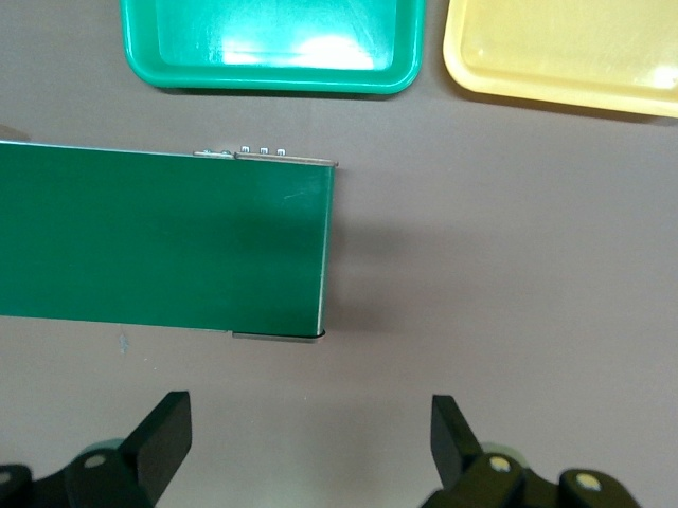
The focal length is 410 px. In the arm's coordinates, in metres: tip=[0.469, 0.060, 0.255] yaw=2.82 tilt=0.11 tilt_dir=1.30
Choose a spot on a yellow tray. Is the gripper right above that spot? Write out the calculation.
Yellow tray: at (561, 52)
Spot straight below the gripper: (325, 273)
Error right in the image ≈ 0.217 m
Error up in the image ≈ 0.190 m
Image right, in the arm's axes = (cos(yaw), sin(yaw)) = (cos(2.82), sin(2.82)) = (-0.949, 0.316)
Image up, in the arm's axes = (-sin(yaw), cos(yaw)) = (-0.316, -0.949)
Move = error right * image right + error up * image up = 0.217 * (-0.949, 0.316) + 0.190 * (-0.316, -0.949) = (-0.266, -0.112) m
Goal = tip + move = (0.469, 0.060) + (-0.266, -0.112) = (0.203, -0.052) m
Distance to move = sqrt((-0.266)^2 + (-0.112)^2) = 0.289 m
Lined up (within 0.02 m)? 0.289 >= 0.02, so no
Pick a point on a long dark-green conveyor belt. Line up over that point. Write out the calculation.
Long dark-green conveyor belt: at (158, 243)
Spot straight below the gripper: (325, 273)
Error right in the image ≈ -0.138 m
Error up in the image ≈ 0.029 m
Image right, in the arm's axes = (cos(yaw), sin(yaw)) = (cos(2.82), sin(2.82)) = (-0.949, 0.316)
Image up, in the arm's axes = (-sin(yaw), cos(yaw)) = (-0.316, -0.949)
Move = error right * image right + error up * image up = -0.138 * (-0.949, 0.316) + 0.029 * (-0.316, -0.949) = (0.122, -0.071) m
Goal = tip + move = (0.469, 0.060) + (0.122, -0.071) = (0.591, -0.011) m
Distance to move = sqrt(0.122^2 + (-0.071)^2) = 0.141 m
Lined up to begin with (within 0.02 m)? 0.141 >= 0.02, so no
